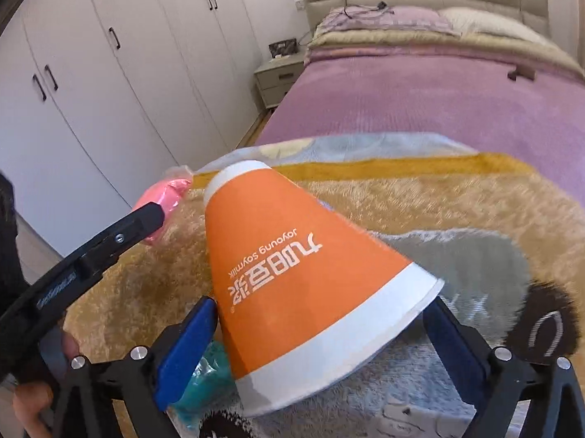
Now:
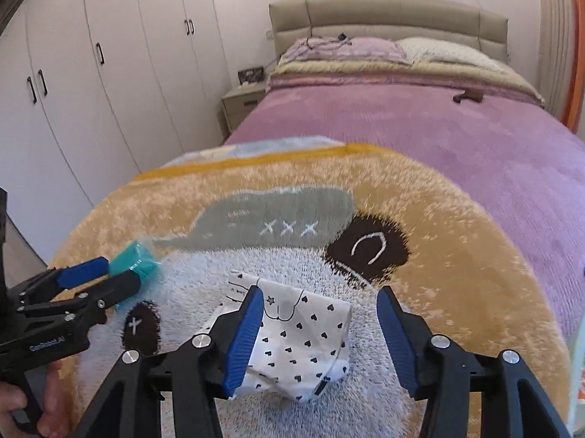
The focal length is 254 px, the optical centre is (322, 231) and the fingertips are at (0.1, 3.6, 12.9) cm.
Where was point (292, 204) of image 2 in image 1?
[448, 262]
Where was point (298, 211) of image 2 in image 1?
[458, 275]
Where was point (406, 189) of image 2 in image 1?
[571, 241]
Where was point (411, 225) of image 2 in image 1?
[580, 296]
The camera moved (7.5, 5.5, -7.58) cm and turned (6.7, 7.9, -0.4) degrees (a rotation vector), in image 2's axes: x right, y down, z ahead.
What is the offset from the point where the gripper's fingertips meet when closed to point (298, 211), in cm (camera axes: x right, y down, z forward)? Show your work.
In image 1: (458, 275)
Lens distortion: too large to triangulate
Depth ~ 20.1 cm
Right of the camera ~ -2.0 cm
Down from the camera ~ -1.7 cm
Offset = (right, down, depth) - fingertips = (-2.0, -1.7, 20.1) - (0.1, 3.6, 12.9) = (-2.1, -5.3, 7.2) cm
If I closed now, would that point be between the fingertips? no
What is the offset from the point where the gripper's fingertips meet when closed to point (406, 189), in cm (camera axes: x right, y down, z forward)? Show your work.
In image 1: (571, 241)
Lens distortion: too large to triangulate
Depth ~ 19.8 cm
Right of the camera ~ 6.9 cm
Down from the camera ~ -3.5 cm
Offset = (right, down, depth) - fingertips = (6.9, -3.5, 19.8) - (0.1, 3.6, 12.9) = (6.8, -7.1, 6.9) cm
If I closed now, would that point be between the fingertips? no
